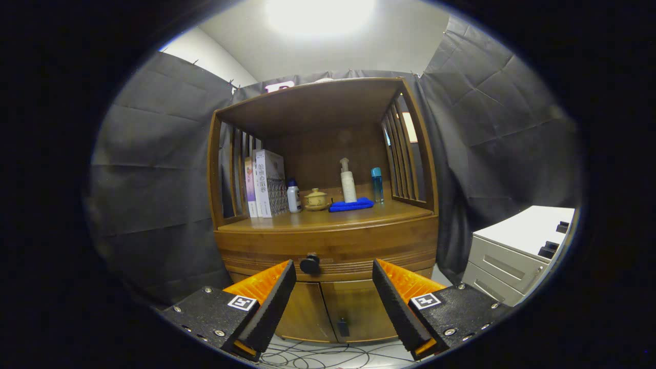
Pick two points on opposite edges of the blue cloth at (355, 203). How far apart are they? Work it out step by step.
Actual size ~ 13.3 cm
Edge pixels: (329, 208), (373, 201)
Size in the image = sqrt((373 - 329)**2 + (208 - 201)**2) = 45 px
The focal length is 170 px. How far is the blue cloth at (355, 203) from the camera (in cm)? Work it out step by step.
Depth = focal length * actual size / size in the image = 170 * 13.3 / 45 = 50.2 cm
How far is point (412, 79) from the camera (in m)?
1.05
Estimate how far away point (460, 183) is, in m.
0.84
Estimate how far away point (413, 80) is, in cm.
105.4
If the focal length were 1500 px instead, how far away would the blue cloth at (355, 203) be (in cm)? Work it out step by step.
Depth = focal length * actual size / size in the image = 1500 * 13.3 / 45 = 443.3 cm
